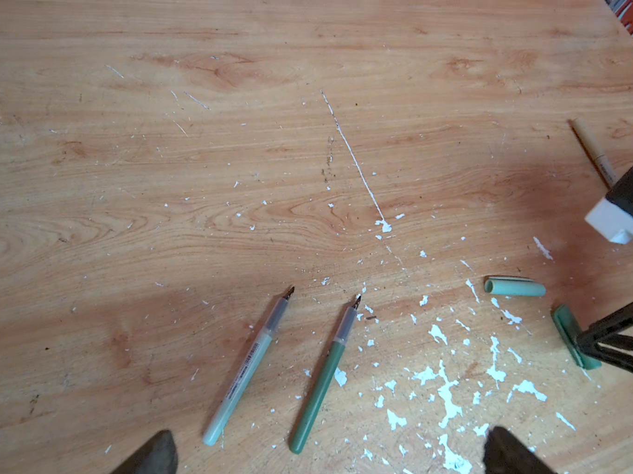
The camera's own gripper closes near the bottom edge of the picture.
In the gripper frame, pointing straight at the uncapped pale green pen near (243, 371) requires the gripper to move down.
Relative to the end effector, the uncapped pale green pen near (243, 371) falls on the left.
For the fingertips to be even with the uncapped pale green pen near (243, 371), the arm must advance 11 centimetres.
